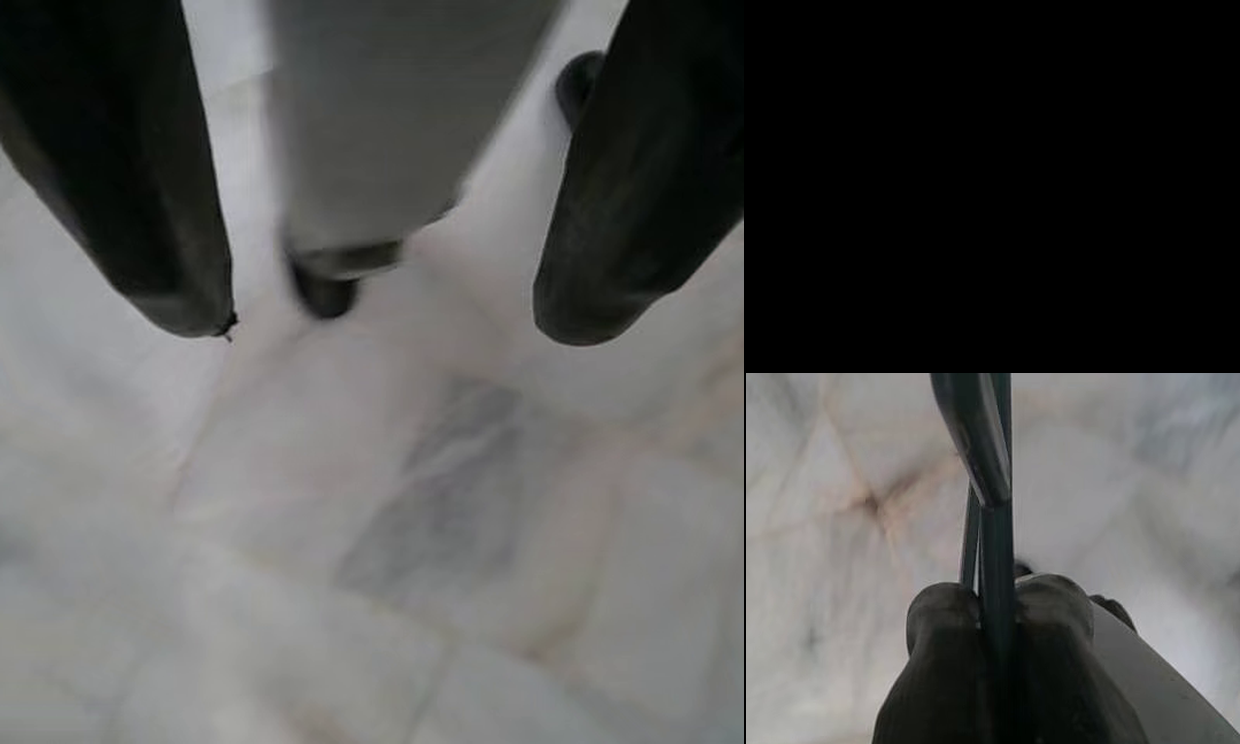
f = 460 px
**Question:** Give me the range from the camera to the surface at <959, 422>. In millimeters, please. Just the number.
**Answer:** 68

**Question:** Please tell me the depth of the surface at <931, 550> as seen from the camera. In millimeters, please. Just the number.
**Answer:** 600

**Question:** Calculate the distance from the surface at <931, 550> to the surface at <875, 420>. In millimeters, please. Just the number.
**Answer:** 177

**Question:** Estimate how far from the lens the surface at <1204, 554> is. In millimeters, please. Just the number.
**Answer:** 593

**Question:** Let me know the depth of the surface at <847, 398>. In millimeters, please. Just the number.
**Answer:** 577

